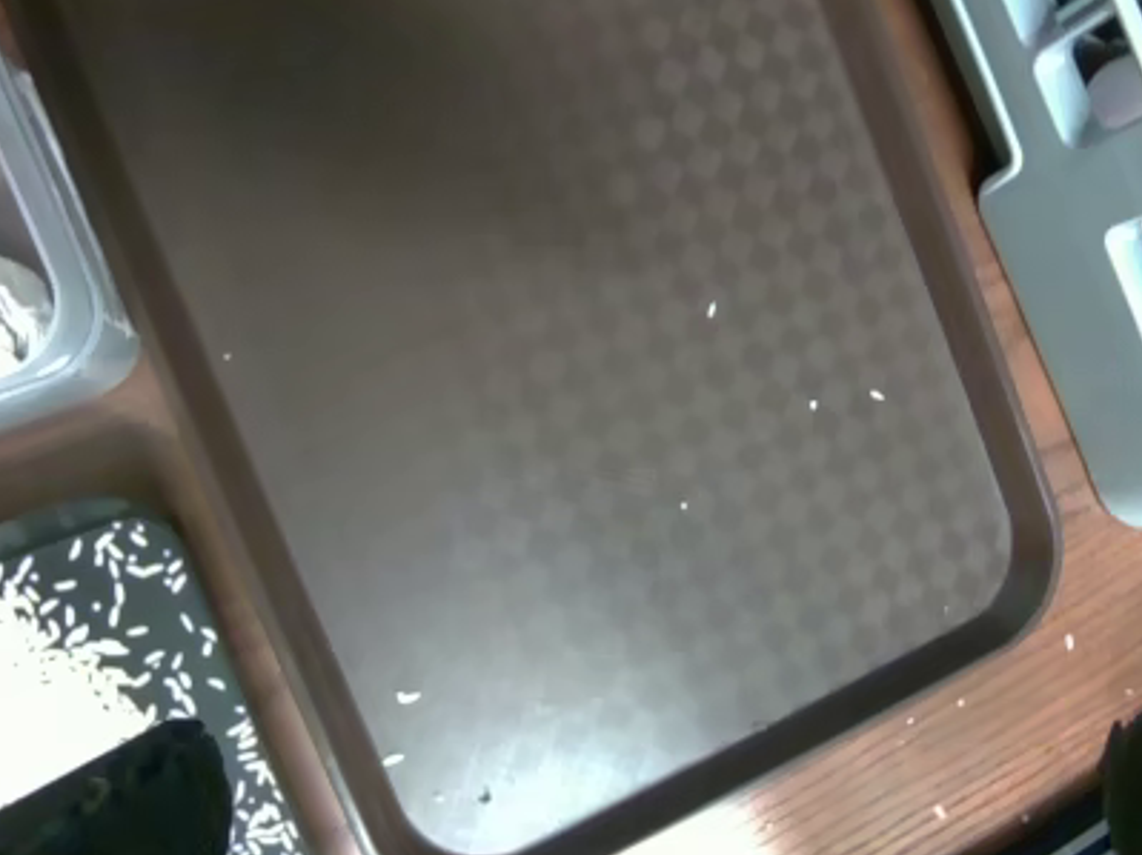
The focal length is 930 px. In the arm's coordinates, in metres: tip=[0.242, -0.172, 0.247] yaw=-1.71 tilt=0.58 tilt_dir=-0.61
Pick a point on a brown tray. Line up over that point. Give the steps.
Brown tray: at (502, 173)
Spot straight below the gripper: (459, 566)
Error right in the image ≈ 0.013 m
Error up in the image ≈ 0.145 m
Image right, in the arm's axes = (cos(yaw), sin(yaw)) = (cos(-1.71), sin(-1.71)) = (-0.139, -0.990)
Image up, in the arm's axes = (-sin(yaw), cos(yaw)) = (0.990, -0.139)
Move = error right × image right + error up × image up = 0.013 × (-0.139, -0.990) + 0.145 × (0.990, -0.139) = (0.142, -0.033) m
Target = tip + move = (0.242, -0.172) + (0.142, -0.033) = (0.384, -0.205) m
Length of the move = √(0.142² + (-0.033)²) = 0.146 m
Already lined up (within 0.02 m)? 0.146 ≥ 0.02, so no
